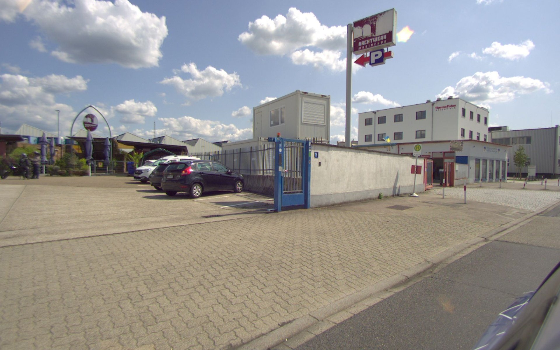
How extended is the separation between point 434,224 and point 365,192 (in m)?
3.98

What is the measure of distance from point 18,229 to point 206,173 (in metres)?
6.38

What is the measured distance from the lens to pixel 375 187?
12364mm

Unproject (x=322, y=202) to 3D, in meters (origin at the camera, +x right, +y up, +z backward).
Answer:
(1.50, -0.96, -9.36)

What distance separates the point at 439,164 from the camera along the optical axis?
131ft

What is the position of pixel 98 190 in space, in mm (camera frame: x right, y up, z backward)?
(-8395, -833, -13666)

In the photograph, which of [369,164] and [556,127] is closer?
[369,164]

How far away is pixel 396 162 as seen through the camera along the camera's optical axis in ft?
46.4

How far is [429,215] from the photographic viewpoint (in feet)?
29.5

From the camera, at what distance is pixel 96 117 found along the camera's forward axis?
34109mm

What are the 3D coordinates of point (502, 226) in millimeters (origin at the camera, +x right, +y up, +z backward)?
(6360, -1486, -8126)

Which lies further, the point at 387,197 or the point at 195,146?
the point at 195,146

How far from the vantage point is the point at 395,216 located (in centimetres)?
838

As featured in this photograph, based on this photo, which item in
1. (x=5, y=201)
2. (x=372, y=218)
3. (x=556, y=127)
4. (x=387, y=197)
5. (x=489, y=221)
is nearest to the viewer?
(x=372, y=218)

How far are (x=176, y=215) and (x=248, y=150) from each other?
902 centimetres

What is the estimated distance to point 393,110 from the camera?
198 ft

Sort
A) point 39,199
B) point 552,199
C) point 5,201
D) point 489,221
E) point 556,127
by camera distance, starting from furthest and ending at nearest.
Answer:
point 556,127 > point 552,199 > point 39,199 > point 5,201 > point 489,221

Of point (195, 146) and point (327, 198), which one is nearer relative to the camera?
point (327, 198)

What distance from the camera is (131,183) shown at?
18275 mm

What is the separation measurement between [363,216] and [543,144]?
77184 millimetres

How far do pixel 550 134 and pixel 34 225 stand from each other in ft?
276

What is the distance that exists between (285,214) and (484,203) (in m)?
10.2

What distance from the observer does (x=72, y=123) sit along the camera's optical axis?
33.4m
